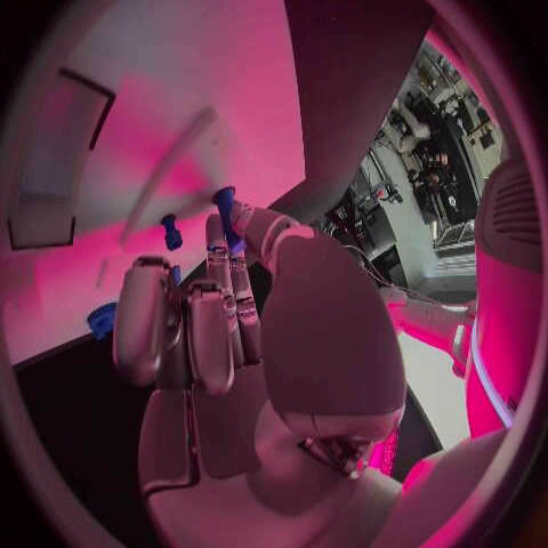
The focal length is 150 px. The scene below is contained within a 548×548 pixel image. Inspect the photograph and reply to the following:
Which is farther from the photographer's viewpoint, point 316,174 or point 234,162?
point 316,174

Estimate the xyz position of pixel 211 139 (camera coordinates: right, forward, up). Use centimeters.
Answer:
(-3.5, 7.4, 6.3)

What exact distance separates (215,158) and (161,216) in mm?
53

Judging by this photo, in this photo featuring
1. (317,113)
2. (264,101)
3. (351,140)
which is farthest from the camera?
(351,140)

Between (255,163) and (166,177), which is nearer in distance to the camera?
(166,177)

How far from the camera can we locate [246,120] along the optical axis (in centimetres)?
7.8

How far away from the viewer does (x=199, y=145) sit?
0.071m

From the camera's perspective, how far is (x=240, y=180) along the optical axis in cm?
12.7

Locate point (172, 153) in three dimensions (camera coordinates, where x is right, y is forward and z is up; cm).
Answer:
(-5.5, 6.6, 5.3)

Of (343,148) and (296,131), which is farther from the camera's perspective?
(343,148)

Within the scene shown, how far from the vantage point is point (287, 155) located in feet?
0.443

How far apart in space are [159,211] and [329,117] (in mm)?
159

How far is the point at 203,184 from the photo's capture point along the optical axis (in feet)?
0.328

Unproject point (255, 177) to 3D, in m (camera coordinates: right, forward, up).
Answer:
(-0.015, 0.137, 0.073)

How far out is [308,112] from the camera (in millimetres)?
96

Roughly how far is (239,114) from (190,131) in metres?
0.030

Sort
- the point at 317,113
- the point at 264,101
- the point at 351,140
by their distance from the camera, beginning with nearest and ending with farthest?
the point at 264,101 < the point at 317,113 < the point at 351,140

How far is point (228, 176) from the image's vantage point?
0.112 meters

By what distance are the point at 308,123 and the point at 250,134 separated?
5.7 cm

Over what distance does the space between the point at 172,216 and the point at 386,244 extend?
1600 mm

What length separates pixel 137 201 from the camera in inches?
2.85

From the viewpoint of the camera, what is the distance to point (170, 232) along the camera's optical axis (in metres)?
0.100

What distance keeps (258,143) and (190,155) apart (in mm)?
53
